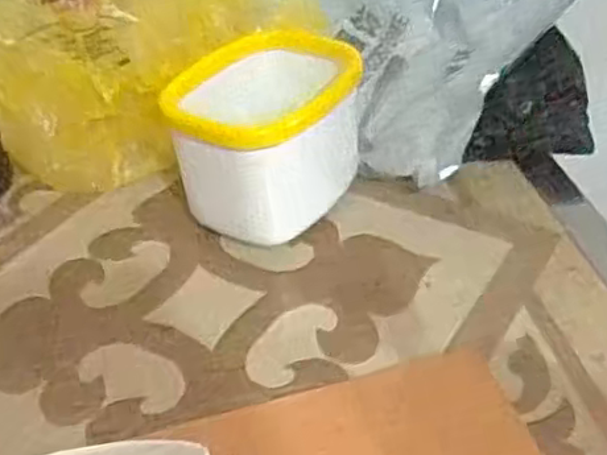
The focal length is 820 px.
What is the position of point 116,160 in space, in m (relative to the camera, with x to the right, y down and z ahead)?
(-0.168, -0.061, 0.749)

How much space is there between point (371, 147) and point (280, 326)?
242 mm

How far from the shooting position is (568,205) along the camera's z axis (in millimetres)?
687

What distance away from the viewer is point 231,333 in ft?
1.983

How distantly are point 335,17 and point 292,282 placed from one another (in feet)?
1.086

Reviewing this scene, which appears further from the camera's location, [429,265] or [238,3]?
[238,3]

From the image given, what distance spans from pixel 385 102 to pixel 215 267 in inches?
10.40

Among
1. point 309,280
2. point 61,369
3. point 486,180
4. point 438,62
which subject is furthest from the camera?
point 438,62

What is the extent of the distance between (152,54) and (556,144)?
0.376 m

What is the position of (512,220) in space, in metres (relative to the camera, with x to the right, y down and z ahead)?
(0.174, -0.005, 0.676)

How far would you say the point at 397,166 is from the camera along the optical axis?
738 mm

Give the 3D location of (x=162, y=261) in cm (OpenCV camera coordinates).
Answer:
(-11.3, 2.8, 66.7)

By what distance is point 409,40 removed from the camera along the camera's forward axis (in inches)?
33.15

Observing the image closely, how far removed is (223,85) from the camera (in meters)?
0.668

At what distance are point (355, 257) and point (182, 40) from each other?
0.267m

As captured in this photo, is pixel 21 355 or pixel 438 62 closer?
pixel 21 355

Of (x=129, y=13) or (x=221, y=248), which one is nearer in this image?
(x=221, y=248)

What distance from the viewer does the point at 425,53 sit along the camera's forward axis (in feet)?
2.722

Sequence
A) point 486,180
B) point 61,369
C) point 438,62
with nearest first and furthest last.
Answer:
point 61,369 < point 486,180 < point 438,62

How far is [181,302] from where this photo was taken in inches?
24.78

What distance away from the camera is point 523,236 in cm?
66.2

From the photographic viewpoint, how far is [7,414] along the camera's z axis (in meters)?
0.536

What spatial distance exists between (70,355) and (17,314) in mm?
56
